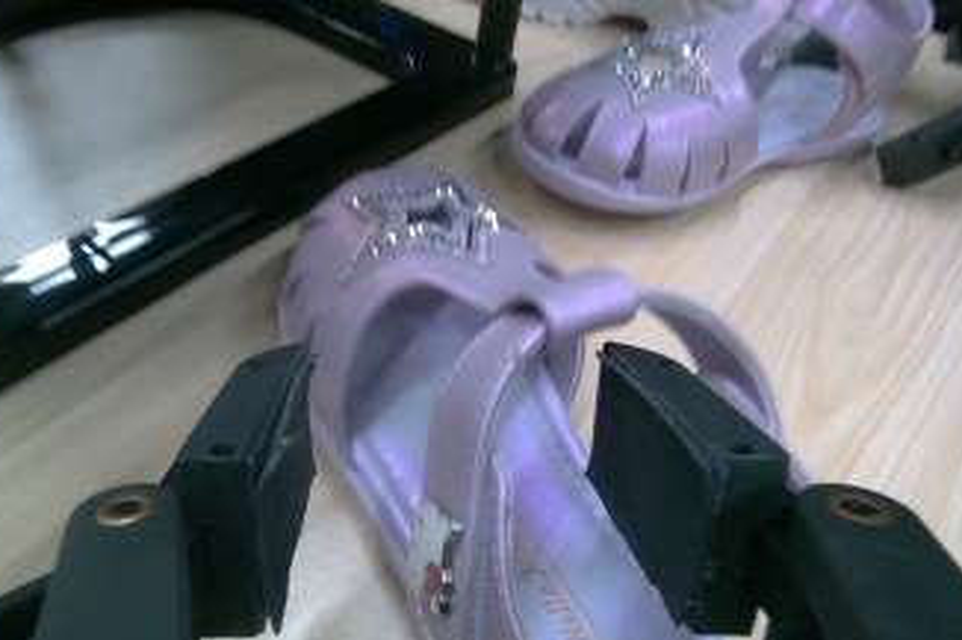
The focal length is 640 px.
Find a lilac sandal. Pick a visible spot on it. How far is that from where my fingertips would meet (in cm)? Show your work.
Where the fingertips would meet: pixel (451, 390), depth ≈ 11.2 cm
Lilac sandal: pixel (694, 110), depth ≈ 20.7 cm
Forward = object depth - fingertip depth = 20.7 - 11.2 = 9.5 cm
Right of the fingertips ≈ 8.9 cm
Down from the fingertips ≈ -8.6 cm
Total distance = sqrt(forward^2 + right^2 + down^2) = sqrt(9.5^2 + 8.9^2 + (-8.6)^2) = 15.6 cm
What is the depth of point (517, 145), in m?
0.226
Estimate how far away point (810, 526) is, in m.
0.062
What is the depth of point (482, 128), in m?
0.263
